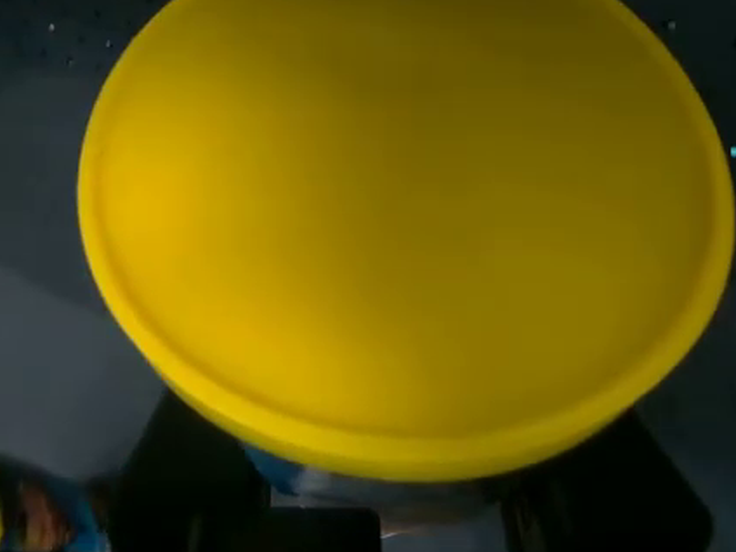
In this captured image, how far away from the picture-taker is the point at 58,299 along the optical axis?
0.314m

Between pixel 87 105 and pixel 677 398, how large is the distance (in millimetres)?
403

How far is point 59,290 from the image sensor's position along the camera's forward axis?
31.6 cm

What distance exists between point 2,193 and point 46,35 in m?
0.108

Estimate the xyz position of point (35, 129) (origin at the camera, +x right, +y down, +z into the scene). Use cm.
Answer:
(-23.1, -10.2, 37.6)

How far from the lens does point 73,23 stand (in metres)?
0.334

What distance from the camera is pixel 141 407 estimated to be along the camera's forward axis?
0.281 m

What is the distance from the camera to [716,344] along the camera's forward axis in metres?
0.299

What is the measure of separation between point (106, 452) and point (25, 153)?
0.222m

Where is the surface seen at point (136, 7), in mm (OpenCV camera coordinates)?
(-129, -150, 303)

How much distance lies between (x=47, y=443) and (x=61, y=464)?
1.5 centimetres

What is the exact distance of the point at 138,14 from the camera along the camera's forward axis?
1.007 ft

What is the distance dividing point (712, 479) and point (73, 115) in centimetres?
43.0

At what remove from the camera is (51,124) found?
377mm

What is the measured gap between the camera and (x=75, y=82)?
1.261 feet

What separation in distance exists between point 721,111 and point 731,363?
0.436ft

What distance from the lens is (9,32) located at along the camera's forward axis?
36.8 cm

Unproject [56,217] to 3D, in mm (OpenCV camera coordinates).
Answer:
(-195, -36, 341)
